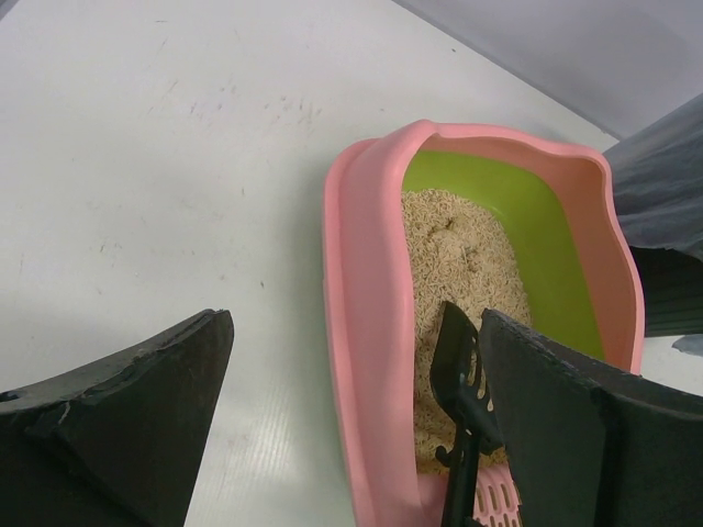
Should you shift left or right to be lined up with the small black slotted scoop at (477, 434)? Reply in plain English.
Measured against the claw, the small black slotted scoop at (477, 434) lies right.

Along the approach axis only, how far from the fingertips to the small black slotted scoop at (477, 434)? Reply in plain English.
Along the tool axis, the small black slotted scoop at (477, 434) sits beyond the tool tip by 0.034 m.

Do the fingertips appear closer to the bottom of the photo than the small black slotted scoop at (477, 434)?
No.

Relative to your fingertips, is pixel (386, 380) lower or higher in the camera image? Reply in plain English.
Pixel (386, 380) is lower in the camera image.

